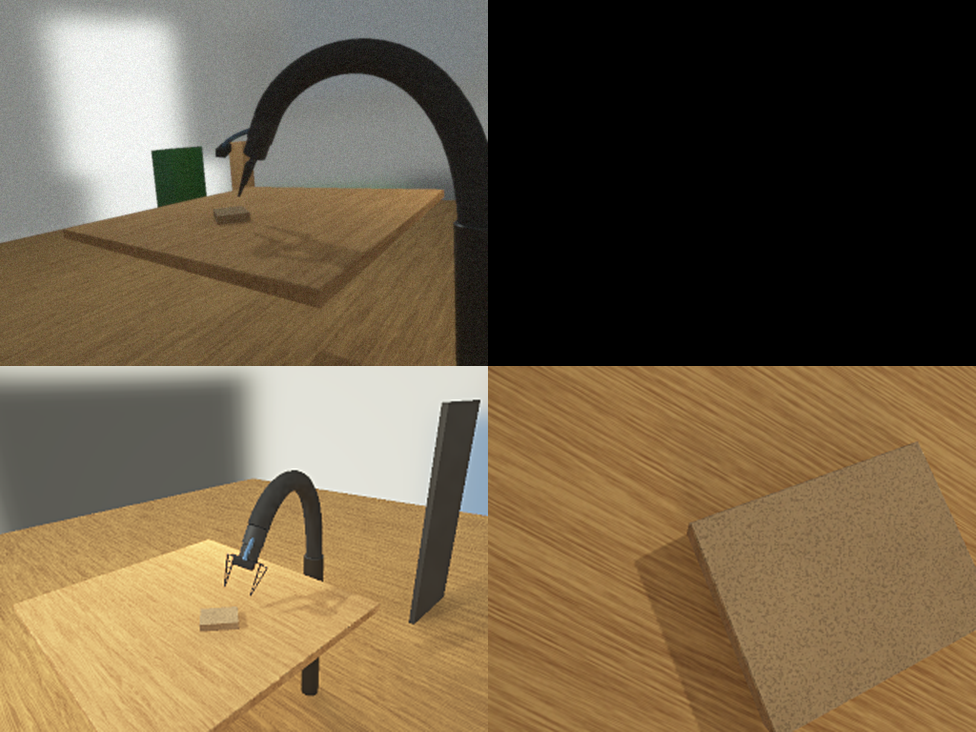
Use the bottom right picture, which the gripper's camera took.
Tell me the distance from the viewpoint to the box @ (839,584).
18.0 cm

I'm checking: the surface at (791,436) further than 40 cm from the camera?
no

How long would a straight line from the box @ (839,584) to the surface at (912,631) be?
4.1 cm

